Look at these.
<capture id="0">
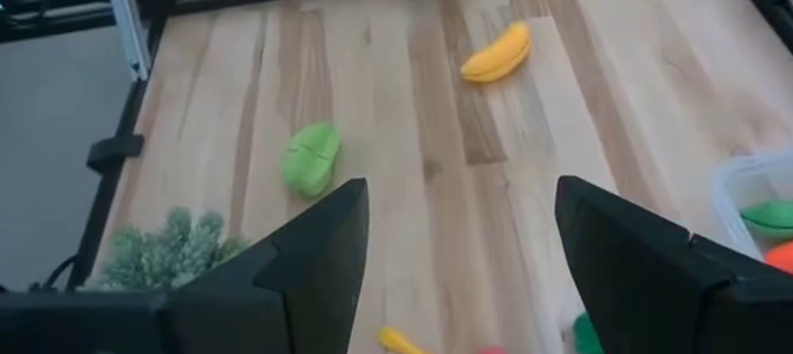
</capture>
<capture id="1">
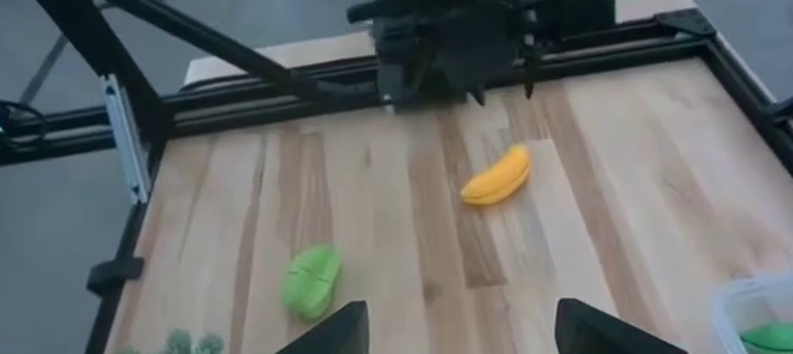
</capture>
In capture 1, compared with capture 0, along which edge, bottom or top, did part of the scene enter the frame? top
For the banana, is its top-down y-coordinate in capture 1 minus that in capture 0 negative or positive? positive
